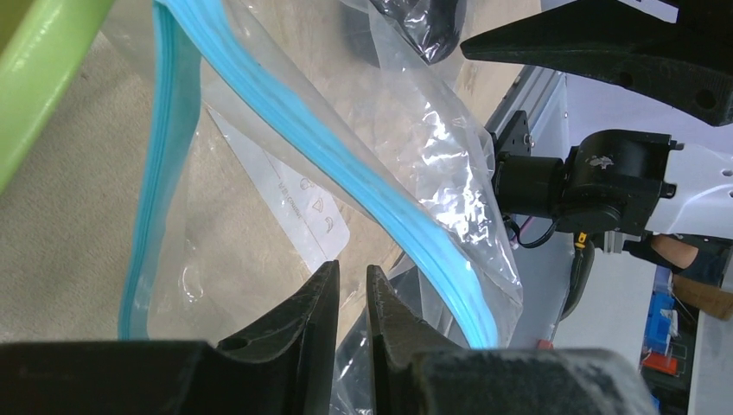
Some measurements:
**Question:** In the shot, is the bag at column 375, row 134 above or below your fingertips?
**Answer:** Above

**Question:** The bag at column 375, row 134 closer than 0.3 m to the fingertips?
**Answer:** Yes

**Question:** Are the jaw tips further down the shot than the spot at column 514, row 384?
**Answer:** No

